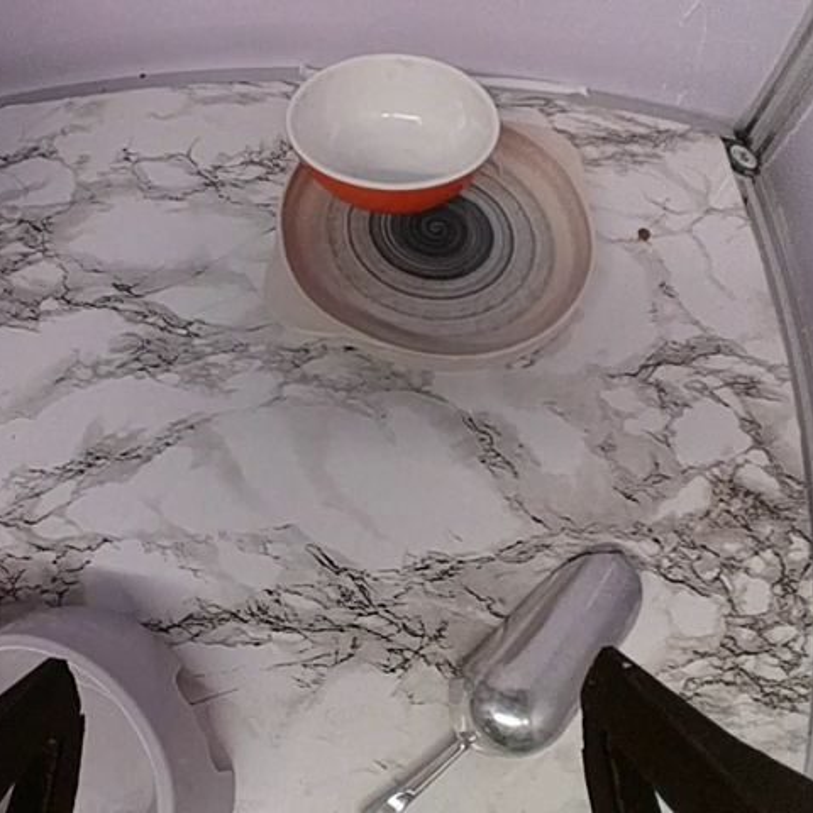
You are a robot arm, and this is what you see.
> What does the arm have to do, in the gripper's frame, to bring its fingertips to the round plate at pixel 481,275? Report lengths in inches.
3.5 right, 0.5 up, 10.0 forward
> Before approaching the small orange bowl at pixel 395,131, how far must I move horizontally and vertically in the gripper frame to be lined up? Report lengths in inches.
1.7 right, 3.6 up
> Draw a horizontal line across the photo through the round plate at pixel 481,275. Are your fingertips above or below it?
below
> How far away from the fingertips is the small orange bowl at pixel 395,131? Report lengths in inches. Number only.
12.7
